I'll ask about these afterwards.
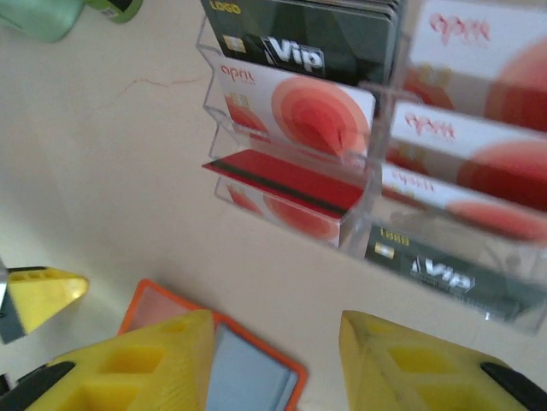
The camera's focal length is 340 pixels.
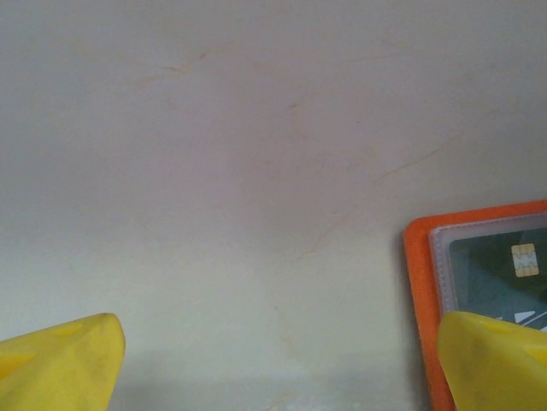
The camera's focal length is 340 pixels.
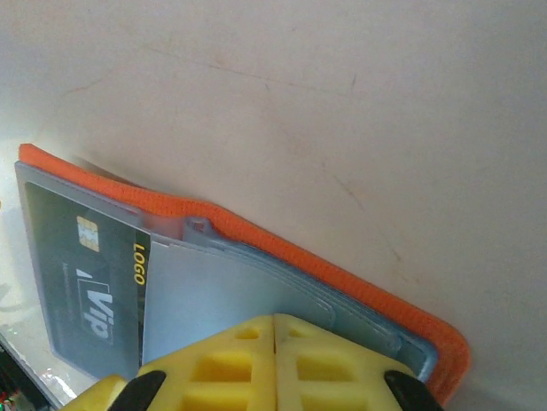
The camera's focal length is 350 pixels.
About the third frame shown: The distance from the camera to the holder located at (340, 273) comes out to 82mm.
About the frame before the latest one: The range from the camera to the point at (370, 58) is 137mm.
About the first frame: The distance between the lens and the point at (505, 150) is 127mm.
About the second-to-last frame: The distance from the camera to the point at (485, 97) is 135mm.
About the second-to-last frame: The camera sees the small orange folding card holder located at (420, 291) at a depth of 127mm.
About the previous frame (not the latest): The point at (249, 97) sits 136mm from the camera.
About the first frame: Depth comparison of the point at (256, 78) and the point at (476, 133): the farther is the point at (256, 78).
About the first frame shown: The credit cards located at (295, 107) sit 165mm from the camera.
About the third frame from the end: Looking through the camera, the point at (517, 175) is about 133mm away.
